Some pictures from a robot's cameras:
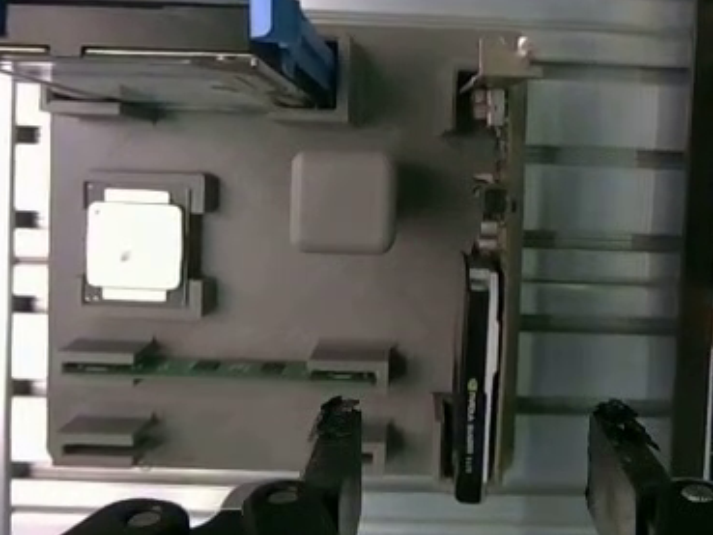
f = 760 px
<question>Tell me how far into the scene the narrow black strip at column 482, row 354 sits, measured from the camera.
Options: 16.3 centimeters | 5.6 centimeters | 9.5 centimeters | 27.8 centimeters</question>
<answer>27.8 centimeters</answer>
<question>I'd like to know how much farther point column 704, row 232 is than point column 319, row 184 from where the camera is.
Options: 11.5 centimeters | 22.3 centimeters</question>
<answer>11.5 centimeters</answer>
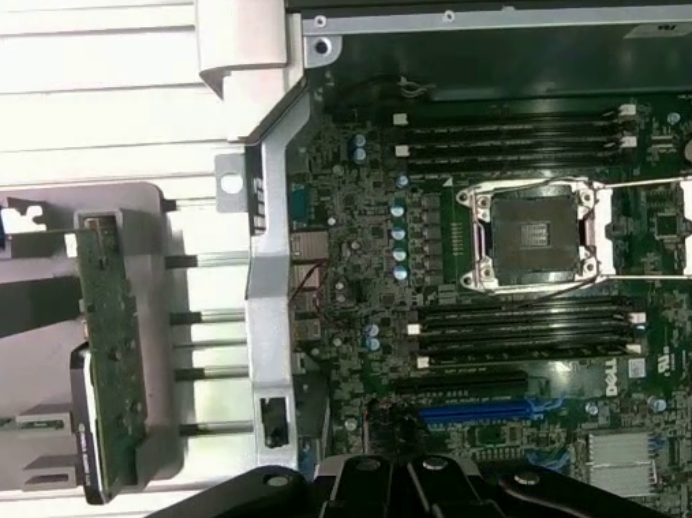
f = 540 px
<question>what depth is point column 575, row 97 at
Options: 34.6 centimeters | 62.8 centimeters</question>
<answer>34.6 centimeters</answer>
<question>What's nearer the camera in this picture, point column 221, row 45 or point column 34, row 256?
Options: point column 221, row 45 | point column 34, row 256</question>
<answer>point column 221, row 45</answer>
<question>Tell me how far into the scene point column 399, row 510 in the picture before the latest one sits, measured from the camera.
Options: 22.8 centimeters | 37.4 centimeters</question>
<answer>37.4 centimeters</answer>
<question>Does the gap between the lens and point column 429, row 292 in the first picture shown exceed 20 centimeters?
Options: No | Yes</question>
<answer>Yes</answer>
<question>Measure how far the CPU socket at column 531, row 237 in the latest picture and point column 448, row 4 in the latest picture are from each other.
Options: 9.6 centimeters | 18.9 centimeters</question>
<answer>18.9 centimeters</answer>
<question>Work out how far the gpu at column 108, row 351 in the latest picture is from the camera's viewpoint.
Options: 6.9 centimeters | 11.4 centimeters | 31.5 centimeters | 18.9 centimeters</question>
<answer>31.5 centimeters</answer>
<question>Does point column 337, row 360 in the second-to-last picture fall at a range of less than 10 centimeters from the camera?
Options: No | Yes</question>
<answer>No</answer>
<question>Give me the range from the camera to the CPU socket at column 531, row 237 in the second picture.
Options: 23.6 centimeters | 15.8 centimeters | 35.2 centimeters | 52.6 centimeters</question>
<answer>35.2 centimeters</answer>
